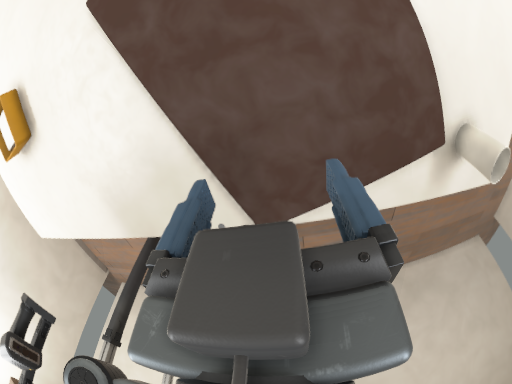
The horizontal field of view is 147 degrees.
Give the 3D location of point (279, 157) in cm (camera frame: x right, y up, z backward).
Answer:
(3.0, 4.4, -25.1)

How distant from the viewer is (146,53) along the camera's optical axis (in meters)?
0.173

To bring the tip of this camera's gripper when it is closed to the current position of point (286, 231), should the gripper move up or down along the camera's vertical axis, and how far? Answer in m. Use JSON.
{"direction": "down", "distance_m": 0.017}

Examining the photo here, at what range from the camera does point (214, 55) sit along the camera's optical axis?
180 mm

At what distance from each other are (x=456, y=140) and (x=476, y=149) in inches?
2.03

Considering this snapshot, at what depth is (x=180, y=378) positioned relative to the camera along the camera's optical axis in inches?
1.64

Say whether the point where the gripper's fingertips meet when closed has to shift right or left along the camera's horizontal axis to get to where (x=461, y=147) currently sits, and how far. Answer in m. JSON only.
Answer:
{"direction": "right", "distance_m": 0.347}

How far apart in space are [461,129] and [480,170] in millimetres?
80

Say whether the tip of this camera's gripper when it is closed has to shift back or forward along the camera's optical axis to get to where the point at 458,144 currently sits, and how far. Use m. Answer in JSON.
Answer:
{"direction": "forward", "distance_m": 0.055}

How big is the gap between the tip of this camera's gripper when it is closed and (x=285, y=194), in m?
0.132

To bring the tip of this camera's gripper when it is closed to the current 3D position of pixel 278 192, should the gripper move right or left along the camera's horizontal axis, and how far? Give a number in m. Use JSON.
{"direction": "right", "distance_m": 0.023}

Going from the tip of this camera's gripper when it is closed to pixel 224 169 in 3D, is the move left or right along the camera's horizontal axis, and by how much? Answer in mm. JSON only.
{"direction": "left", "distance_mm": 51}

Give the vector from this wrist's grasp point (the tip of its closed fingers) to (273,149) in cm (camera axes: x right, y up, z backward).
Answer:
(1.3, 4.7, -8.7)

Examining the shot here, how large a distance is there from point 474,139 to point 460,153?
0.157 feet

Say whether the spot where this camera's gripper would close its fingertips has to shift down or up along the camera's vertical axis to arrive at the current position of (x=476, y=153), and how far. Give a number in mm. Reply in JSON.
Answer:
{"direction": "up", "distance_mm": 55}

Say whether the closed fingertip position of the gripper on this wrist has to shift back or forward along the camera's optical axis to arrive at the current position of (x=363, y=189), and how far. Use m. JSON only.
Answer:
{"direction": "back", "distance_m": 0.053}

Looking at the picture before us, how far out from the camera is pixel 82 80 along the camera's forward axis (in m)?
0.195

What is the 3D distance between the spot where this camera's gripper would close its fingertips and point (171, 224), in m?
0.079

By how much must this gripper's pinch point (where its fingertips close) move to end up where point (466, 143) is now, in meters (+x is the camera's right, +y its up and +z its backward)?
(0.343, 0.074, -0.034)

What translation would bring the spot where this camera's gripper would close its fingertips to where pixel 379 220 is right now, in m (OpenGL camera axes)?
(0.051, -0.021, 0.074)
